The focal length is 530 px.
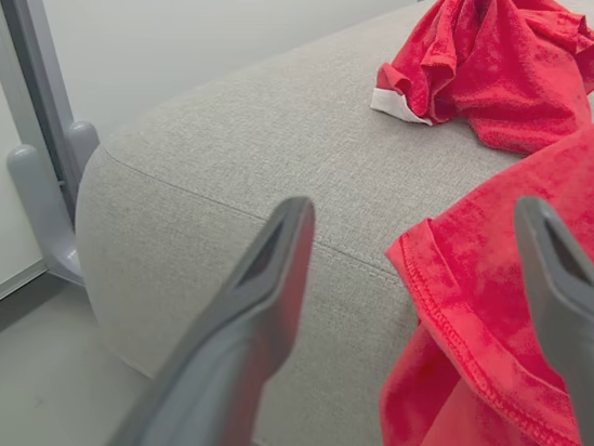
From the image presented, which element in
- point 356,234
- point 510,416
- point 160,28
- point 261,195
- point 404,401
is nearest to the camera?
point 510,416

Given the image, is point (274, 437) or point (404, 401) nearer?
point (404, 401)

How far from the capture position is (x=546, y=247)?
78mm

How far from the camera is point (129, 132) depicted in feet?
1.72

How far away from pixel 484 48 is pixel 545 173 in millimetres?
245

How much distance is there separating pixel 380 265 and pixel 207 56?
686 millimetres

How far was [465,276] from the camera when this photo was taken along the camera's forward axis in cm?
19.0

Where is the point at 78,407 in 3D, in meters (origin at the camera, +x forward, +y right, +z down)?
(0.707, -0.246, 0.213)

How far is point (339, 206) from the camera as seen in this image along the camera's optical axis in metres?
0.38

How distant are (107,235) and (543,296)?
1.540 feet

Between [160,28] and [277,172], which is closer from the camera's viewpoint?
[277,172]

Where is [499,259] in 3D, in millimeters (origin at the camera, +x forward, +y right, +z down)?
(178, 71, 14)

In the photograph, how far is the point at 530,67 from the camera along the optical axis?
351 millimetres

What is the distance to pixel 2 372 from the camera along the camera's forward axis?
0.77 m

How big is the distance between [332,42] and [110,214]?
332mm

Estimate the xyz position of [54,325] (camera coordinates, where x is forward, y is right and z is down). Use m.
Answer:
(0.824, -0.319, 0.136)

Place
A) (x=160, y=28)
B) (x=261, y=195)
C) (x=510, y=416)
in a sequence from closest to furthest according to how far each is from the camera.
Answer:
(x=510, y=416)
(x=261, y=195)
(x=160, y=28)

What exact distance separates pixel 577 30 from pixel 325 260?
271 mm

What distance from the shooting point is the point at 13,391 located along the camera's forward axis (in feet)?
2.43

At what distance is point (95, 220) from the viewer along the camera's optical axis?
515 millimetres

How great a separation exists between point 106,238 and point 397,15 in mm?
509

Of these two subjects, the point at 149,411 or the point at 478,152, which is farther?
the point at 478,152

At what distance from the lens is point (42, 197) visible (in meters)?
0.78
